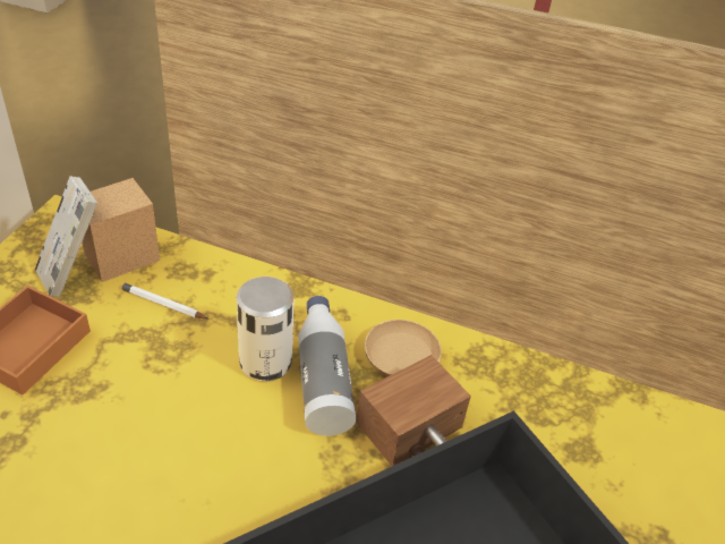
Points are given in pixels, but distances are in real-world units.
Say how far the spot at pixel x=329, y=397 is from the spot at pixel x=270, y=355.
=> 4 inches
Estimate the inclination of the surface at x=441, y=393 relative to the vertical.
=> 90°
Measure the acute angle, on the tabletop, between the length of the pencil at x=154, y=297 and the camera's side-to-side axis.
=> 22°
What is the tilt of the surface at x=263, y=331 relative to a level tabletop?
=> 90°
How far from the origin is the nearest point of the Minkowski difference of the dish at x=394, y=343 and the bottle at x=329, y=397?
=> 1 inch
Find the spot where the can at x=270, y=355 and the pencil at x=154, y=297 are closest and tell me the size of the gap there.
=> 3 inches
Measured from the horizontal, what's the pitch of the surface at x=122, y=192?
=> 0°
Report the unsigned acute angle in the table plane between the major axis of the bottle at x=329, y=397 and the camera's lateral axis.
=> 83°
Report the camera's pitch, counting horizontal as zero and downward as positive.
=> 43°
